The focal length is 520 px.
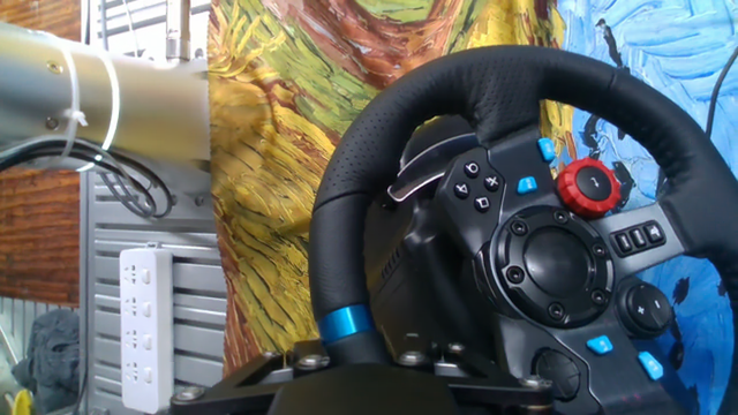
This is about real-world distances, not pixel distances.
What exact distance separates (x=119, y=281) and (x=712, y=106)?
715 mm

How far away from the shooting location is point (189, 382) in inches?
26.00

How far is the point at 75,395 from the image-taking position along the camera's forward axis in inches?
32.90

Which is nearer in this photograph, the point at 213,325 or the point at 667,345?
the point at 667,345

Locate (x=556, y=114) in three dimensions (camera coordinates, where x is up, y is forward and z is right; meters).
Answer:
(0.076, 0.455, 0.160)

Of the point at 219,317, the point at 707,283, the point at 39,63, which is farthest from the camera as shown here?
the point at 219,317

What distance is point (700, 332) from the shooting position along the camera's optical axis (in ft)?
1.273

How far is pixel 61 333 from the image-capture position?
0.870 metres

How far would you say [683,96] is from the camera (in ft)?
1.355

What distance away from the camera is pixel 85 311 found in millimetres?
761

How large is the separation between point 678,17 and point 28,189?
1.045m

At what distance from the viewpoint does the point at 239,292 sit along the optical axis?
601mm

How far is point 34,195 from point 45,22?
0.363 metres

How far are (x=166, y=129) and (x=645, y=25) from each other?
1.498 ft

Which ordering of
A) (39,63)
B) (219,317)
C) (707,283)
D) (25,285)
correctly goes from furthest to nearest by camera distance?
1. (25,285)
2. (219,317)
3. (39,63)
4. (707,283)

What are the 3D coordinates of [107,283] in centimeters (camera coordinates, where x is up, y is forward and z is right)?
(-11.3, 73.5, -37.1)

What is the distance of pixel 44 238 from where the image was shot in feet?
3.089

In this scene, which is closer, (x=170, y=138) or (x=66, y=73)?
(x=66, y=73)

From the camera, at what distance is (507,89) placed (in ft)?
0.655

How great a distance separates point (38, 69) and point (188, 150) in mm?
171

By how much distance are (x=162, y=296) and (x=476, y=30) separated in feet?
1.590

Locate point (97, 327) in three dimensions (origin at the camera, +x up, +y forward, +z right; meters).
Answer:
(-0.179, 0.747, -0.392)

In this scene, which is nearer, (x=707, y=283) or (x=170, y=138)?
(x=707, y=283)
